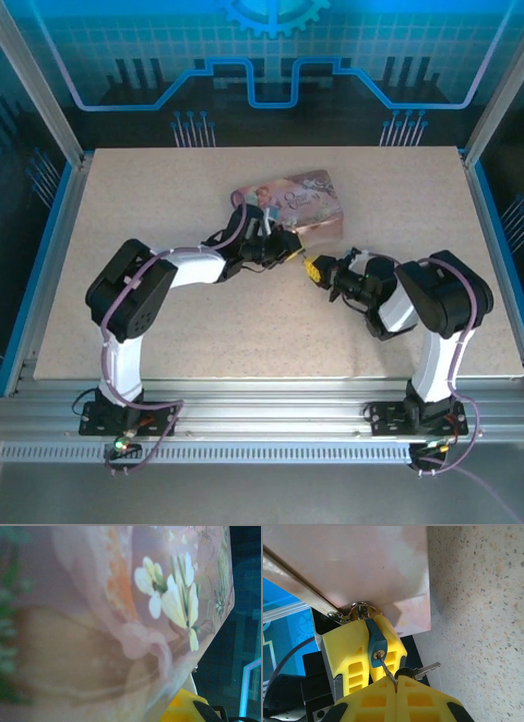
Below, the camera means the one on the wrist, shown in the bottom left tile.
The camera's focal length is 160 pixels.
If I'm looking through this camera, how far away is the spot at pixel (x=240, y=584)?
Depth: 51.4 cm.
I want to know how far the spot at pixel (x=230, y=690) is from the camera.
Depth: 54.6 cm.
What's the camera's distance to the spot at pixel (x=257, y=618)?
The camera is 49.7 cm from the spot at pixel (x=257, y=618).
